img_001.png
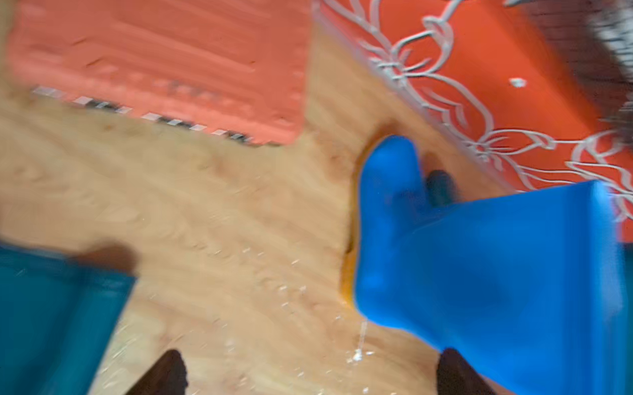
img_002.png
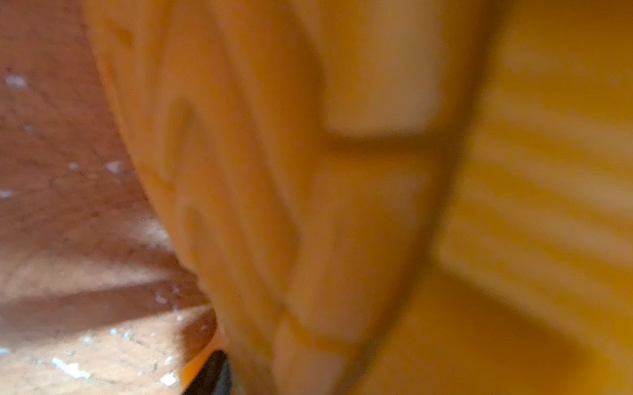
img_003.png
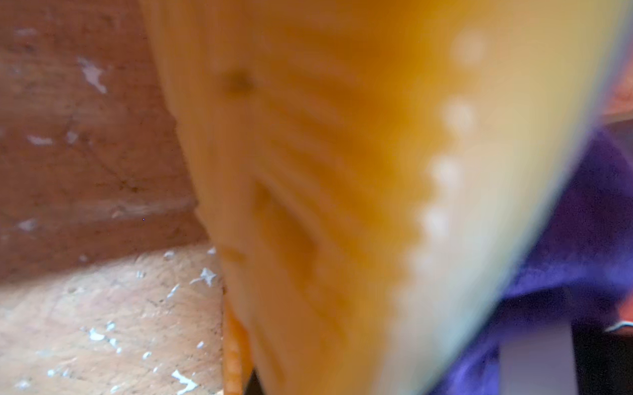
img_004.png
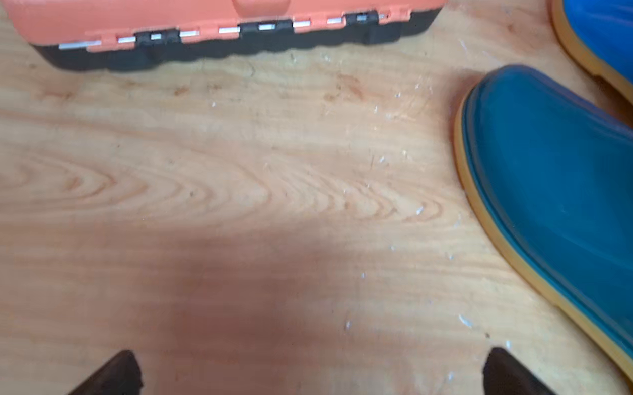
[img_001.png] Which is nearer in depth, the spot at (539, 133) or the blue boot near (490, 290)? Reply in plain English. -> For the spot at (539, 133) versus the blue boot near (490, 290), closer to the camera is the blue boot near (490, 290).
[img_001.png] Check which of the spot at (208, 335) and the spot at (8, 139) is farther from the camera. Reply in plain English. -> Between the spot at (208, 335) and the spot at (8, 139), the more distant from the lens is the spot at (208, 335).
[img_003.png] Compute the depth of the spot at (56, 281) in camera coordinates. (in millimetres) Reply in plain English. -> Judging by eye, the spot at (56, 281) is 89 millimetres from the camera.
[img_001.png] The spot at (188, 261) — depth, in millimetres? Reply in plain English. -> Looking through the camera, the spot at (188, 261) is about 357 millimetres away.
